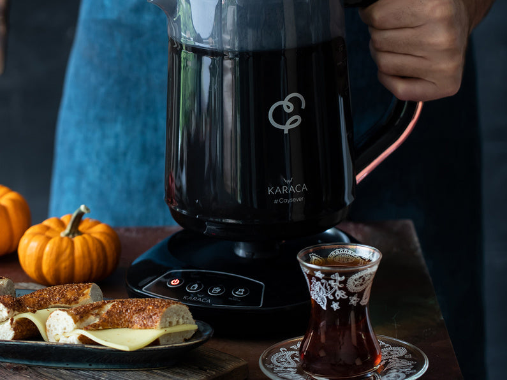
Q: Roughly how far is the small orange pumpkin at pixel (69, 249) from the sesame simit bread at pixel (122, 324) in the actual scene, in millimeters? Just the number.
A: 192
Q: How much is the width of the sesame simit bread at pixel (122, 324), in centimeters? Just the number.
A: 3.7
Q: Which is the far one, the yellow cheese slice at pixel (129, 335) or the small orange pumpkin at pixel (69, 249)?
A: small orange pumpkin
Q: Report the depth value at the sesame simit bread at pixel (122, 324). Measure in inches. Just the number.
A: 39.2
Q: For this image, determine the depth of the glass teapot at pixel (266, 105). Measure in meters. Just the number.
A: 1.038
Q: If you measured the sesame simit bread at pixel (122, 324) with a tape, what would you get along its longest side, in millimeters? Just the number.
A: 106
